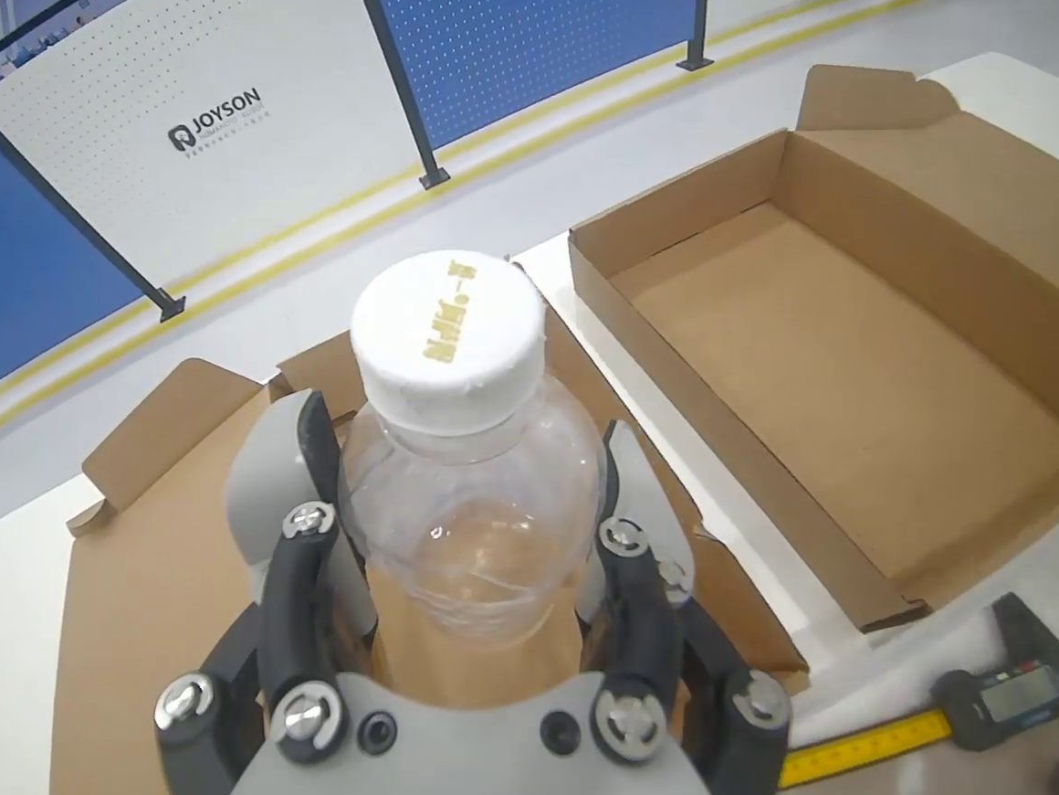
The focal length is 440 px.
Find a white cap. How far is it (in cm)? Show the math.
Pixel: (446, 333)
Opposite edges: (351, 343), (543, 343)
Span in the image = 543 − 351 = 192 px
Actual span ≈ 3.4 cm
Depth = focal length × actual span / span in the image = 440 × 3.4 / 192 = 7.8 cm
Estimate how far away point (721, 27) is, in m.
2.001
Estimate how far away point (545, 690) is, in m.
0.248
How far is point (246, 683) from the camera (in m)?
0.081
